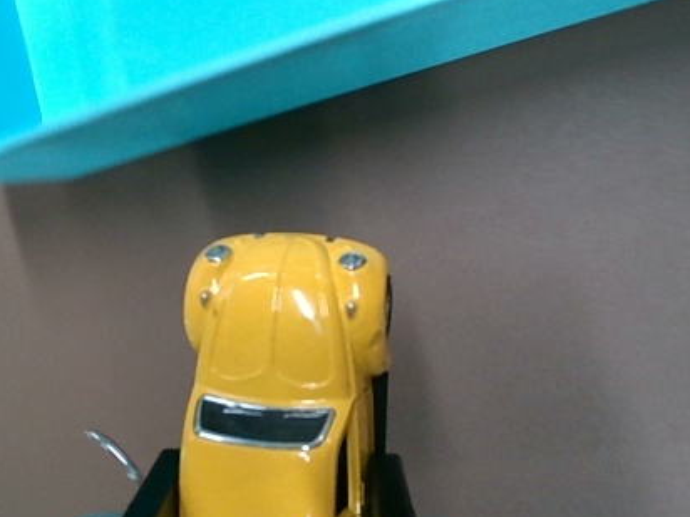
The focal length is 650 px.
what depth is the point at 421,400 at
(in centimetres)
The point at 421,400 has a depth from the camera of 26.9 centimeters.

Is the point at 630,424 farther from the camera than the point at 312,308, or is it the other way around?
Comparing the point at 630,424 with the point at 312,308, the object at greater depth is the point at 630,424.

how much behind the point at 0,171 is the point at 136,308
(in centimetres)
Compared with the point at 0,171, the point at 136,308 is farther from the lens by 6.6 centimeters.

